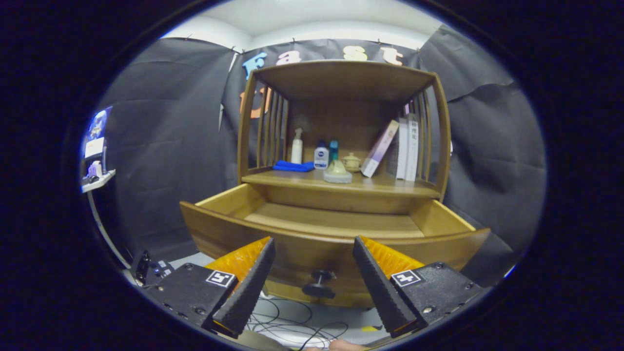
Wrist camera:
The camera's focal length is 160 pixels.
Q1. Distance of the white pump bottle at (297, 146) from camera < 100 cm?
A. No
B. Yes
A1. B

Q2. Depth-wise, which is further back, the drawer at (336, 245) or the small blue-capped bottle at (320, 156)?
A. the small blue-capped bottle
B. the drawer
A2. A

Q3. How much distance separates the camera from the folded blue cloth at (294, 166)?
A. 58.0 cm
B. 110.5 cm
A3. A

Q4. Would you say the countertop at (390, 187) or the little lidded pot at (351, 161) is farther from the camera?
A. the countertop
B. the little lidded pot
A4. B

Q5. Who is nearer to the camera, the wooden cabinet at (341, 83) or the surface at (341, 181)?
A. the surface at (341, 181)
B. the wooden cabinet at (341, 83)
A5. A

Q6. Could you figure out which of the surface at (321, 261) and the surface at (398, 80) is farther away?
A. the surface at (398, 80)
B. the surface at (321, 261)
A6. A

